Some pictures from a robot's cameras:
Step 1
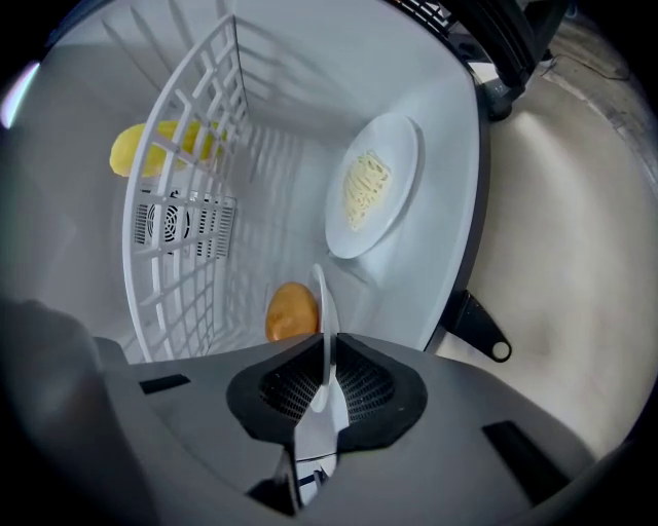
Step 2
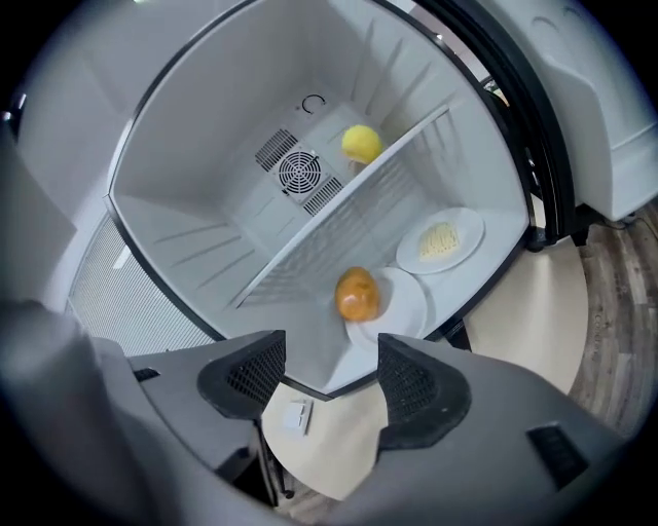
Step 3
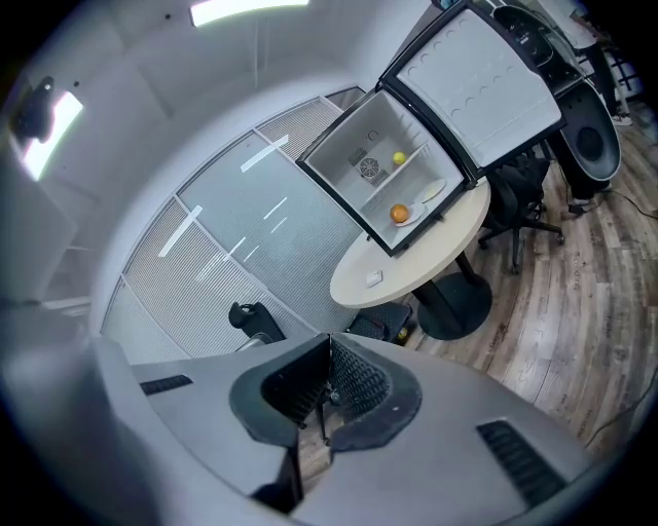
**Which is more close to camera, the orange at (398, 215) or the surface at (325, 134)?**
The surface at (325, 134).

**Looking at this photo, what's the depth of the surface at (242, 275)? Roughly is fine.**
128 centimetres.

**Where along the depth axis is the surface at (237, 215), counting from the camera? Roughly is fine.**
128 centimetres.

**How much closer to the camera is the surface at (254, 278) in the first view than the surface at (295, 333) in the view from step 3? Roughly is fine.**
113 centimetres.

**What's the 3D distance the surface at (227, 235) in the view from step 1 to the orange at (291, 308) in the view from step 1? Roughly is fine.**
16 centimetres.

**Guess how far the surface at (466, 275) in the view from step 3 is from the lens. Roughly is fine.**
87 centimetres.

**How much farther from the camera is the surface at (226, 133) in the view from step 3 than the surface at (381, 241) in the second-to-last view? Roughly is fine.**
90 centimetres.

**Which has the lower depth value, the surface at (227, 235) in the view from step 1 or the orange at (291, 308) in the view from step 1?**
The orange at (291, 308) in the view from step 1.

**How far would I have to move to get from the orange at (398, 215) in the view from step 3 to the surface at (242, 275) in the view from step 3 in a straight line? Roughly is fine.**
132 centimetres.

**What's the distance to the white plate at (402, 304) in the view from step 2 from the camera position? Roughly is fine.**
19 centimetres.

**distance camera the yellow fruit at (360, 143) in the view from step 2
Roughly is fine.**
13 centimetres.

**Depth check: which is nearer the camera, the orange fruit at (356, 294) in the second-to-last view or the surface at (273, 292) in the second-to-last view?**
The orange fruit at (356, 294) in the second-to-last view.

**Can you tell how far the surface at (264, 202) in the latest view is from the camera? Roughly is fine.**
134 centimetres.

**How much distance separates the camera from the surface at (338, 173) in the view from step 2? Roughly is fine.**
27 centimetres.

